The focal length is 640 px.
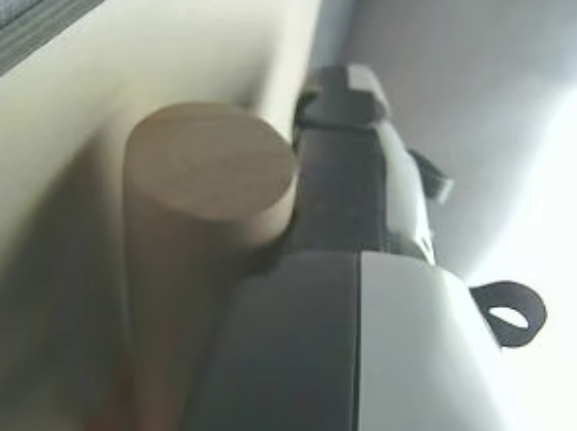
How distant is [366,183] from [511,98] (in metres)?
0.213

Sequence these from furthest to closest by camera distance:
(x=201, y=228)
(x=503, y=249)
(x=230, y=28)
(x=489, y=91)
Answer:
(x=503, y=249) → (x=489, y=91) → (x=230, y=28) → (x=201, y=228)

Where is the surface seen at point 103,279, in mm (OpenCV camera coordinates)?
(-35, 12, 119)

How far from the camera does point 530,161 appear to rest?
1.002 ft

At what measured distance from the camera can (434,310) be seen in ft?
0.238

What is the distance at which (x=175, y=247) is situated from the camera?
89 mm

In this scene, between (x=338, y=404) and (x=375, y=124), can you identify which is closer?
(x=338, y=404)

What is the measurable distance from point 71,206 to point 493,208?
0.266 meters

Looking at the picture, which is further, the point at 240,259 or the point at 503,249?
the point at 503,249

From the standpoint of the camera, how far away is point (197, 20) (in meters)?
0.119

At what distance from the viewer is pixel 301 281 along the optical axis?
7.5 centimetres

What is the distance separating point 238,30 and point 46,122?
65 mm

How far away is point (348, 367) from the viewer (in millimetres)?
65

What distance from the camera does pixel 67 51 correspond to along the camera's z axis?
0.278ft

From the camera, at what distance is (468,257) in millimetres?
351

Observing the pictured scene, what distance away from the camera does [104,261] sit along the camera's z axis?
117mm

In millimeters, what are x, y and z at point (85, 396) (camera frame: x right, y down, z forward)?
(-43, 38, 129)

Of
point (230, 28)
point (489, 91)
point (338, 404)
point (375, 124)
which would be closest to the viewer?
point (338, 404)

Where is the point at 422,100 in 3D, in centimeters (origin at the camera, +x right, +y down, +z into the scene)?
(6.0, -5.1, 30.0)

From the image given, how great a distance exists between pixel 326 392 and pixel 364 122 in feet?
0.197

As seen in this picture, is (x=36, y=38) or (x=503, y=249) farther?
(x=503, y=249)

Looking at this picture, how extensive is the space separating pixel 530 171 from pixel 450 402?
10.48 inches

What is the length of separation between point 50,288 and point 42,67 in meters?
0.036
